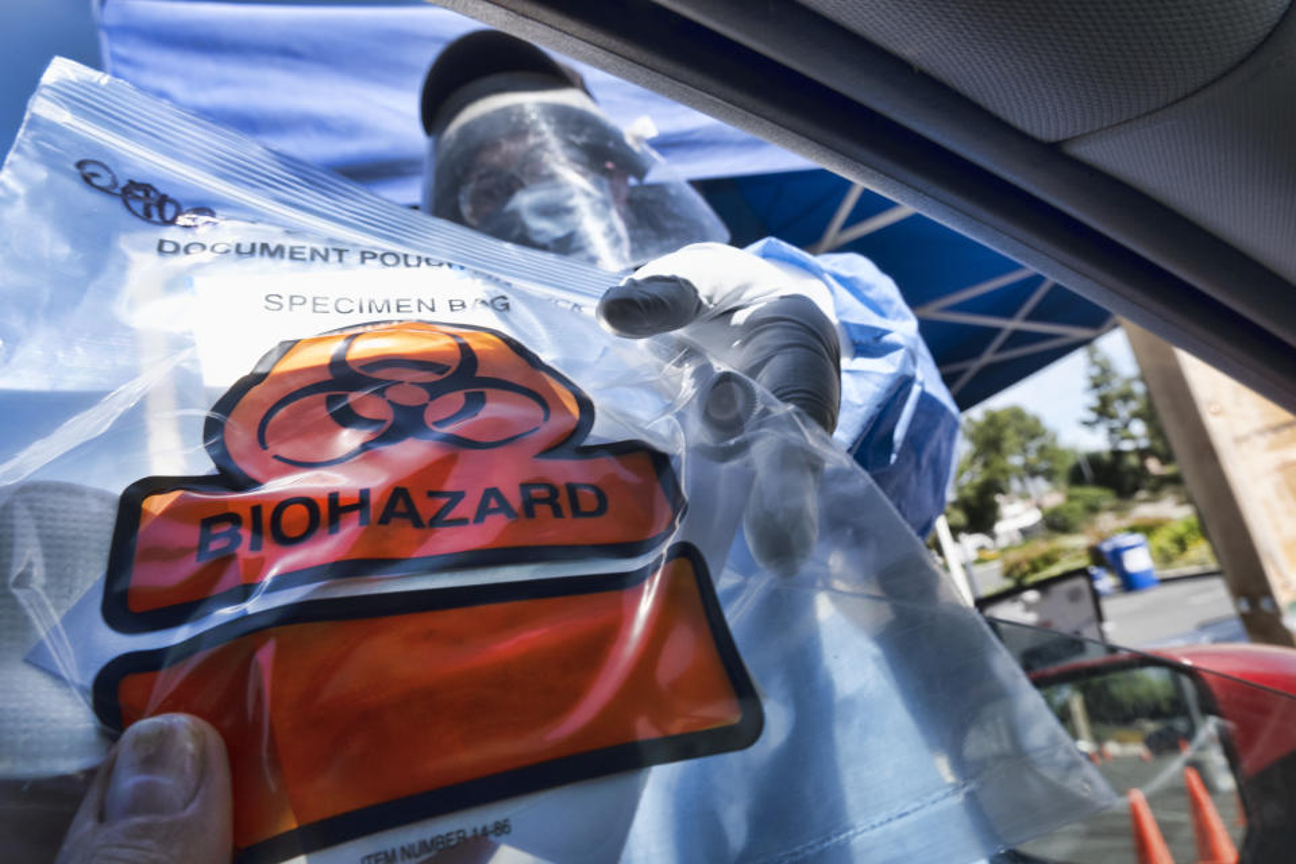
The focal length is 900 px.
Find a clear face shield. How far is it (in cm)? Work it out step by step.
Pixel: (563, 181)
Opposite edges: (431, 143), (728, 235)
Span in the image = sqrt((728 - 431)**2 + (235 - 143)**2) = 311 px
Actual span ~ 26.5 cm
Distance from the camera = focal length * actual span / span in the image = 900 * 26.5 / 311 = 76.7 cm
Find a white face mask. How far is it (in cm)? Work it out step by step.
Pixel: (566, 222)
Opposite edges: (493, 215), (628, 234)
Span in the image = sqrt((628 - 493)**2 + (234 - 215)**2) = 136 px
Actual span ~ 10.8 cm
Distance from the camera = focal length * actual span / span in the image = 900 * 10.8 / 136 = 71.5 cm
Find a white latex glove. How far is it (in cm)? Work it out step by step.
Pixel: (763, 351)
Opposite edges: (698, 243), (817, 535)
Span in the image = sqrt((817 - 698)**2 + (535 - 243)**2) = 315 px
Actual span ~ 16.4 cm
Distance from the camera = focal length * actual span / span in the image = 900 * 16.4 / 315 = 46.9 cm
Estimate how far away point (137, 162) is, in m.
0.426
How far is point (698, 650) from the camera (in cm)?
37.3
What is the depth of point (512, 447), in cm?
38.9
